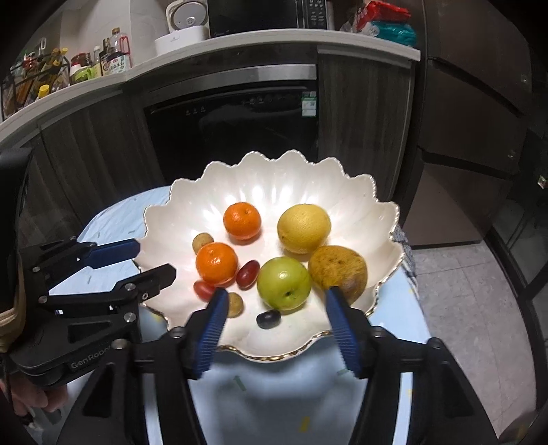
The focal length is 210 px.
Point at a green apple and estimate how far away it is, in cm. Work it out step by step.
Location: (284, 282)
Opposite edges: (258, 274), (309, 294)
Span in pixels = √((309 - 258)² + (294 - 274)²) = 55 px
True span ≈ 4.7 cm
Depth = focal length × true span / span in pixels = 210 × 4.7 / 55 = 17.9 cm
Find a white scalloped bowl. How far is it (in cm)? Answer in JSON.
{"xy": [185, 205], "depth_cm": 27.0}
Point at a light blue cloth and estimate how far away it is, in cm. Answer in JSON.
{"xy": [291, 393], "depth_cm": 14.0}
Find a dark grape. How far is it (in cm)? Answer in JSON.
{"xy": [269, 319], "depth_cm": 17.0}
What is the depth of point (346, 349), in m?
0.079
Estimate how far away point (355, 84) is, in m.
0.497
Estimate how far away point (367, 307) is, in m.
0.126
